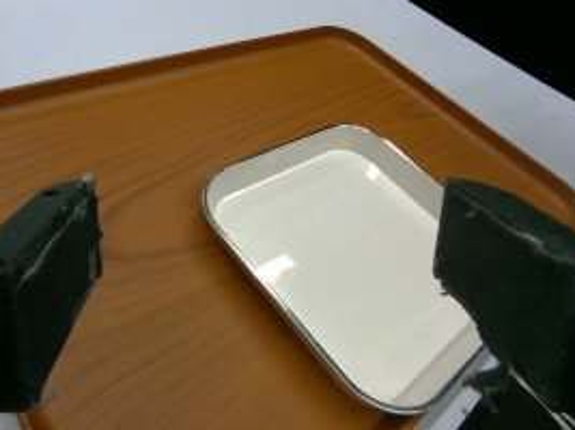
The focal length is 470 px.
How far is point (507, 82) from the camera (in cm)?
48.0
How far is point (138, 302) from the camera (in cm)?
21.6
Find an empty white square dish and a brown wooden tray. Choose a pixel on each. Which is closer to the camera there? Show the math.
Empty white square dish: at (337, 237), depth ≈ 27.4 cm
Brown wooden tray: at (132, 117), depth ≈ 30.3 cm
Depths: 27.4 < 30.3
Closer to the camera: empty white square dish
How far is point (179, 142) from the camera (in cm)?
29.7
